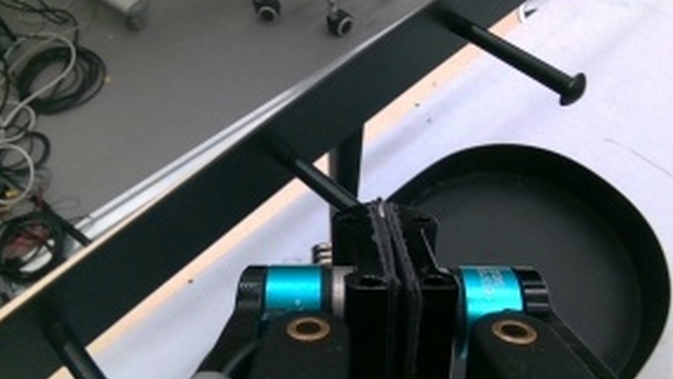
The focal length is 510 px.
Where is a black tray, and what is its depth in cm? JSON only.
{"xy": [528, 210], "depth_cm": 31.9}
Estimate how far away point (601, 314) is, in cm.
28.7
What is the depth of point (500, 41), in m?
0.14
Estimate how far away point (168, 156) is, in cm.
116.5
